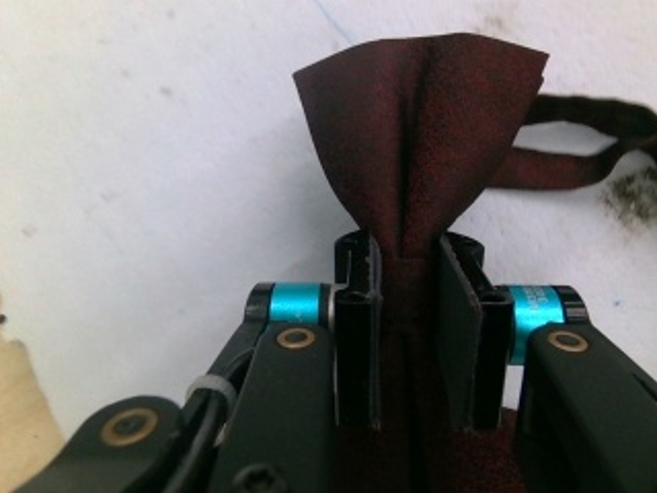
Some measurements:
Question: distance from camera to the spot at pixel (29, 187) in meters?
Answer: Close to 0.152 meters.

Question: Quick one: depth of the spot at pixel (200, 229) in meters?
Answer: It's 0.142 meters away.

Question: Is the spot at pixel (42, 344) set back farther from the camera than the spot at pixel (395, 418)? Reply YES or NO.
Answer: YES

Question: Tell me how far into the scene the spot at pixel (415, 44) sits, measured from the camera. [meters]
Answer: Its depth is about 0.089 meters.

Question: What distance separates the spot at pixel (608, 350) from the camera in meters?
Answer: 0.066 meters, roughly.

